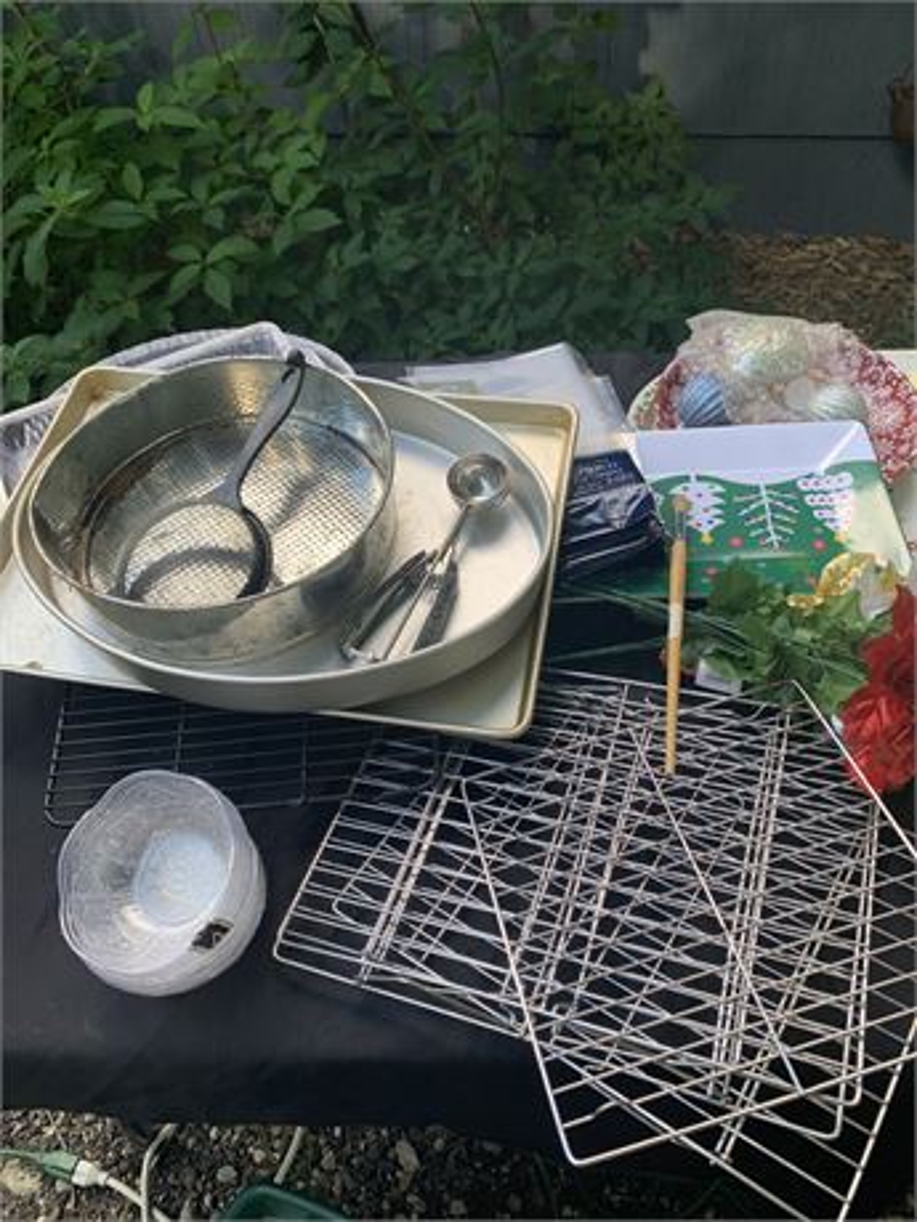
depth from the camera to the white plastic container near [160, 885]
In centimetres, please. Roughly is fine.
100
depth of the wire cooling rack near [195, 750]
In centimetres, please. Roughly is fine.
107
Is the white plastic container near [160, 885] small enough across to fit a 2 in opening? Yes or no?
No
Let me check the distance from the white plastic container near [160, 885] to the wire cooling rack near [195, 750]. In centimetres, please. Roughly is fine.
10
